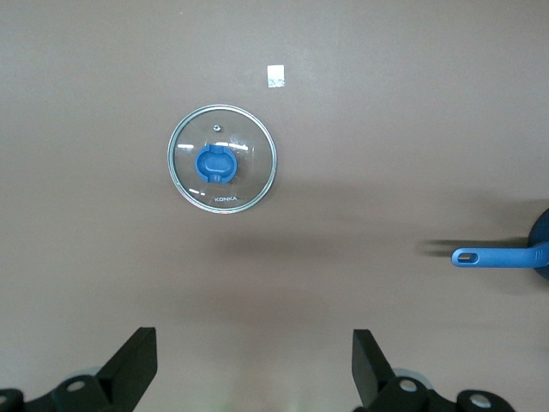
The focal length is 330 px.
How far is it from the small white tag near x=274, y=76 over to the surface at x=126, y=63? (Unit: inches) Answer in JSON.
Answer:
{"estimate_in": 8.8}
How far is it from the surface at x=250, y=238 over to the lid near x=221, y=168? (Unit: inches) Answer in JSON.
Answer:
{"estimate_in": 5.4}
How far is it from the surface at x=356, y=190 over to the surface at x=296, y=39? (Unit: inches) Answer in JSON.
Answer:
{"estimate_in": 9.7}
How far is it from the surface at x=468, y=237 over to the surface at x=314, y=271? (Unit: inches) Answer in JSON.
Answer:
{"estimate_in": 10.5}
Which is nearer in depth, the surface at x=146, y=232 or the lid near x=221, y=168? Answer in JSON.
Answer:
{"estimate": "lid near x=221, y=168"}
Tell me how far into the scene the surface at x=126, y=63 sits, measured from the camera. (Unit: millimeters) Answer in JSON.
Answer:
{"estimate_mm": 496}
